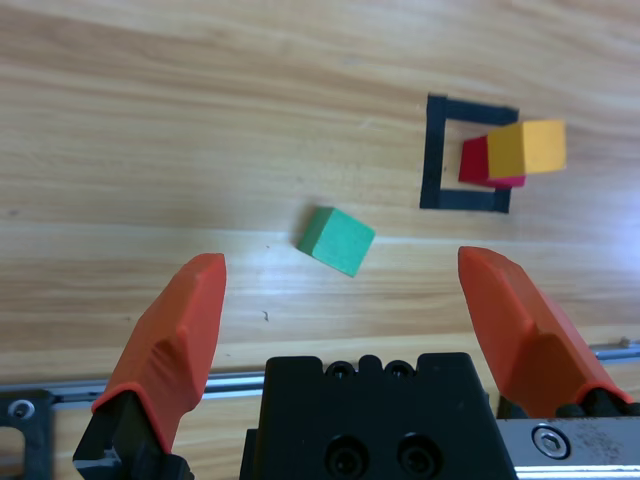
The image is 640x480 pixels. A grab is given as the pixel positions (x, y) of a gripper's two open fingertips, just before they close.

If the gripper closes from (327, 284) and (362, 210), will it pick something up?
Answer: Yes

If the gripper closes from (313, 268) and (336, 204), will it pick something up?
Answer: Yes

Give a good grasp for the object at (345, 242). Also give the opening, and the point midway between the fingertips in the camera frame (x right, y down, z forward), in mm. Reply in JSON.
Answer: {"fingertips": [[307, 288], [355, 193]], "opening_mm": 88, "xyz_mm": [10, -2, 325]}

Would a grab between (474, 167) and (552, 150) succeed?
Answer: Yes

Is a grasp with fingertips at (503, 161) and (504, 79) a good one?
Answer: No

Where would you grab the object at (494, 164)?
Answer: [[501, 204], [524, 100]]

